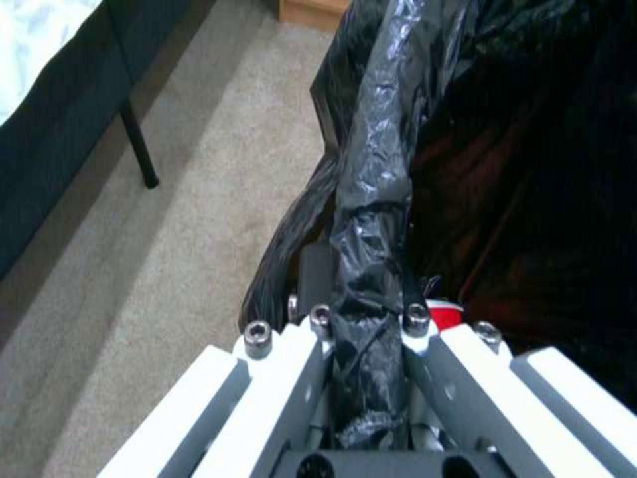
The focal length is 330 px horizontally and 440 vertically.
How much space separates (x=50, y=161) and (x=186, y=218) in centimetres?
27.2

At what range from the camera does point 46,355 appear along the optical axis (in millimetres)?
518

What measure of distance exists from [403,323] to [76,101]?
0.51m

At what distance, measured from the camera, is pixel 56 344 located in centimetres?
52.7

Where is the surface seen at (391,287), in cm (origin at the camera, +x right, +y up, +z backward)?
(2.1, -1.1, -9.4)

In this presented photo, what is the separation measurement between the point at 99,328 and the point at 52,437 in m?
0.13

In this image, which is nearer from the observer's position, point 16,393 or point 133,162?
point 16,393

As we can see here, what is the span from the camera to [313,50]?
39.11 inches

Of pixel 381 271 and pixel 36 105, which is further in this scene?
pixel 36 105

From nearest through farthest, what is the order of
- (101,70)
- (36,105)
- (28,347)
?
(36,105) < (101,70) < (28,347)

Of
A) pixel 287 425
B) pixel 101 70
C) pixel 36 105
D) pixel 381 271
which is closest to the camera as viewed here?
pixel 287 425

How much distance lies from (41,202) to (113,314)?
0.678ft

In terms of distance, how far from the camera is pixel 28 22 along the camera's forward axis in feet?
0.98

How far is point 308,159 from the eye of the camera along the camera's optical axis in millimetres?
782

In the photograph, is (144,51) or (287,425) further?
(144,51)

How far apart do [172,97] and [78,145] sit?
424 mm

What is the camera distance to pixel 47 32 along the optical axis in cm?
32.3

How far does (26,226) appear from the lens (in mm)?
387

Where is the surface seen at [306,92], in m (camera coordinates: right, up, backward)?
(-0.032, 0.300, -0.893)

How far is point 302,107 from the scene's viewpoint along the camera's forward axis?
0.87m

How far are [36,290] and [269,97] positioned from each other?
1.938ft

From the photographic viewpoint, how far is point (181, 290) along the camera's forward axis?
594 mm

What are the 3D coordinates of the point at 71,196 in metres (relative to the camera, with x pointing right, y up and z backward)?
(-0.507, 0.064, -0.660)
